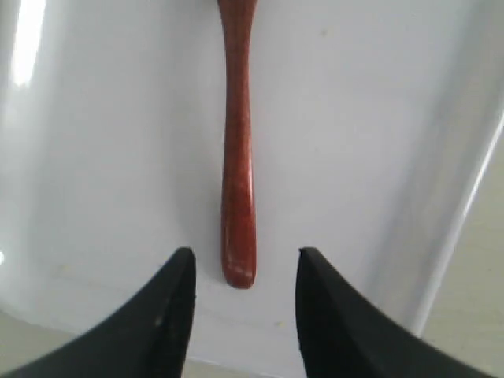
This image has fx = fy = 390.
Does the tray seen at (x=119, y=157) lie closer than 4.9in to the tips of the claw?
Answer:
Yes
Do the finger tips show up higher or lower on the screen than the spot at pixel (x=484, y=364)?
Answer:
Higher
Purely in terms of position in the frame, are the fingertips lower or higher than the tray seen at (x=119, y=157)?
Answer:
Lower
